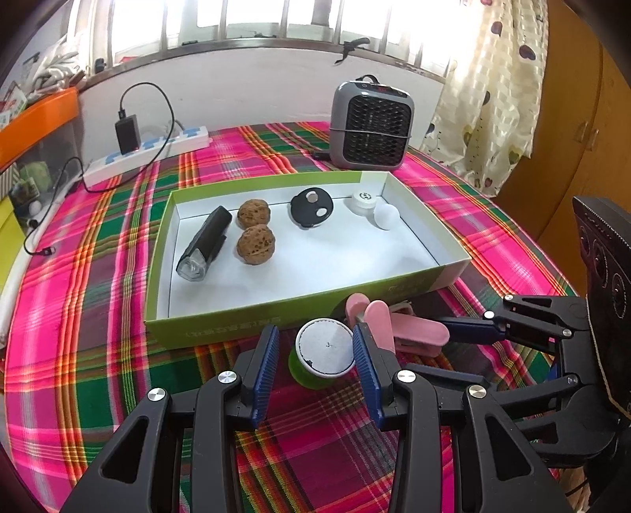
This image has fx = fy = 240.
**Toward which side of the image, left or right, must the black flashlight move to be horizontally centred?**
right

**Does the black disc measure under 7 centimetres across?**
yes

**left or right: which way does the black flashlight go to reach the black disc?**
right

